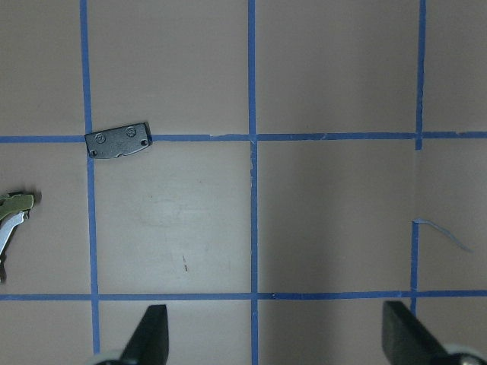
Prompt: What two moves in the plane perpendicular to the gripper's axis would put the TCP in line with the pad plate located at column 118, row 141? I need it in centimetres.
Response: Left: 19.8 cm, then up: 7.9 cm

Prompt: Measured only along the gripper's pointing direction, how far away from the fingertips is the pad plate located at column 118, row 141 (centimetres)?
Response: About 35.6 cm

